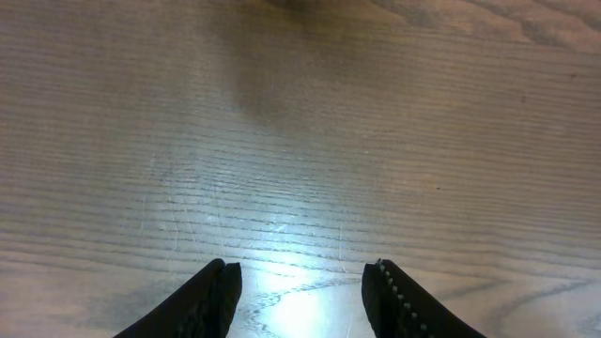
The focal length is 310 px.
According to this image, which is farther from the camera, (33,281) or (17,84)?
(33,281)

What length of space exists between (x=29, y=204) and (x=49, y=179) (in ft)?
0.070

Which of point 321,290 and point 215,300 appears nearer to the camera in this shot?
point 215,300

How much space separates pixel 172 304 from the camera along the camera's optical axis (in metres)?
0.066

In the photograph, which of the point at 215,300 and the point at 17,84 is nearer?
the point at 215,300

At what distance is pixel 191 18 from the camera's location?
6.89 inches

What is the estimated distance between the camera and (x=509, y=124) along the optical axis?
215mm

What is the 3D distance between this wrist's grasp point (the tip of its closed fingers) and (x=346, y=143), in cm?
12.5

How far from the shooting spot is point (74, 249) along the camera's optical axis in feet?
0.660

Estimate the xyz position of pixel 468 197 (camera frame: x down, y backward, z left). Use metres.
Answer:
(0.021, -0.226, -0.123)

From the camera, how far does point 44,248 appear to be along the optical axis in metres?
0.199

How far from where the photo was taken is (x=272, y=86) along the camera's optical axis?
0.190m

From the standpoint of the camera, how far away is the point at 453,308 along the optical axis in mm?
251

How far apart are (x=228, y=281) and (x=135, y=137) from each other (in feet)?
0.453

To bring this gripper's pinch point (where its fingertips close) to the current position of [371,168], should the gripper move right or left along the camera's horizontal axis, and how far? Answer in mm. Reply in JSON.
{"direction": "right", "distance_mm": 48}

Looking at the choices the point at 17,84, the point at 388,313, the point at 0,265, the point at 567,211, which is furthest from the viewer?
the point at 567,211

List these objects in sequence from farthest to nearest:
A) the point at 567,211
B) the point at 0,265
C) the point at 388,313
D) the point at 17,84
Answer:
the point at 567,211 > the point at 0,265 > the point at 17,84 > the point at 388,313

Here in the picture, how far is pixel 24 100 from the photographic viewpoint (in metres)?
0.176

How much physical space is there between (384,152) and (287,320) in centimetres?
14.8

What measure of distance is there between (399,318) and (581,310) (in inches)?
12.42

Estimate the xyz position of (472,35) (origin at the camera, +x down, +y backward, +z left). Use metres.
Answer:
(-0.087, -0.196, -0.110)

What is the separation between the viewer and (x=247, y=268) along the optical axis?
0.721ft

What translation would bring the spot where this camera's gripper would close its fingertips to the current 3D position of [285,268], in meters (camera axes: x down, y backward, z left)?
(0.039, -0.128, 0.012)

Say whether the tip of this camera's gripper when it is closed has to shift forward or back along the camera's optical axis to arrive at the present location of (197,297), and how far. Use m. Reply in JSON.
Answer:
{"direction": "back", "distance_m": 0.027}

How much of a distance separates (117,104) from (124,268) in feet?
0.364

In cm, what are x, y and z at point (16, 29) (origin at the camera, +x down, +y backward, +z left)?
(-7.7, -16.7, 15.8)
